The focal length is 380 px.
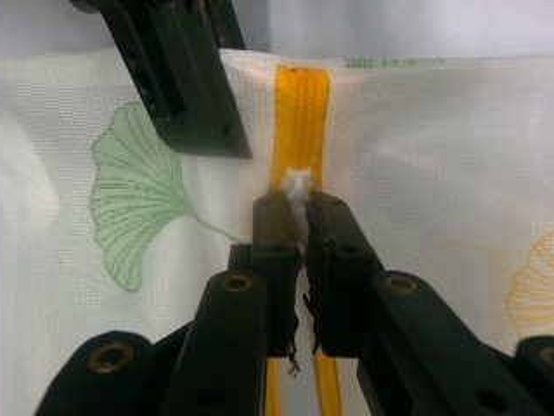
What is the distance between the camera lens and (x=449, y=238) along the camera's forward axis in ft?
0.40

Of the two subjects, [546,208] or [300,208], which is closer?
[300,208]

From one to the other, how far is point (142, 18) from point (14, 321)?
0.334ft

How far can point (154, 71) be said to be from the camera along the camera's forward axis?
0.08 meters

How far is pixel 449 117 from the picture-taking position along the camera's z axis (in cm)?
11.8

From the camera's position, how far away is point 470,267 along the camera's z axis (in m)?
0.12

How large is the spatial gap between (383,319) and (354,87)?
2.43 inches

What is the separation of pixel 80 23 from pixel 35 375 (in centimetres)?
11.7

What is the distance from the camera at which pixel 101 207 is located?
120 millimetres

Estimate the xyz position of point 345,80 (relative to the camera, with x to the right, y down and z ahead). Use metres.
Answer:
(0.018, -0.033, 0.098)

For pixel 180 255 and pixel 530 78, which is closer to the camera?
pixel 180 255

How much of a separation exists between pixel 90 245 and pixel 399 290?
98 mm

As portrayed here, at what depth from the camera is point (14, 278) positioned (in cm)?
11.7

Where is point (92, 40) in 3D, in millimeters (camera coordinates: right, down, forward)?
(-62, -57, 124)

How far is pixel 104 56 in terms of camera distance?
0.387ft

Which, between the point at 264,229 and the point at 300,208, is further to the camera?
the point at 300,208

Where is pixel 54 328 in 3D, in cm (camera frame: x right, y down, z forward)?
(-7.2, 3.9, 11.8)

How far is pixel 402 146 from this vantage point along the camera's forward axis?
0.11m

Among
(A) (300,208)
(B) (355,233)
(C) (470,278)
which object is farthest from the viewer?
(C) (470,278)

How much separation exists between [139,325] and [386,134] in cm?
9.3

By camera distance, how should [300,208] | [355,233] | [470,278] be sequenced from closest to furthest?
[355,233], [300,208], [470,278]

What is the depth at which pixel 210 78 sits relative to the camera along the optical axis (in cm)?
8.5

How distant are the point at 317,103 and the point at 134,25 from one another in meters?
0.05
